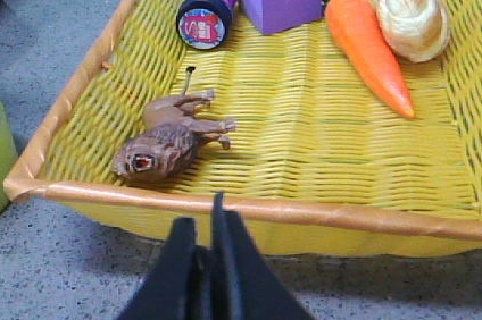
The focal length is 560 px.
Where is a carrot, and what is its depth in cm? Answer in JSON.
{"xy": [351, 16], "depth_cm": 45.9}
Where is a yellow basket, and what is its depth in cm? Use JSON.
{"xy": [326, 174], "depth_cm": 36.2}
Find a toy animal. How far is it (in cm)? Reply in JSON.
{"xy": [164, 151], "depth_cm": 33.7}
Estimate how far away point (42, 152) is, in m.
0.303
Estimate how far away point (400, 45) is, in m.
0.427
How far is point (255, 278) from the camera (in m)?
0.086
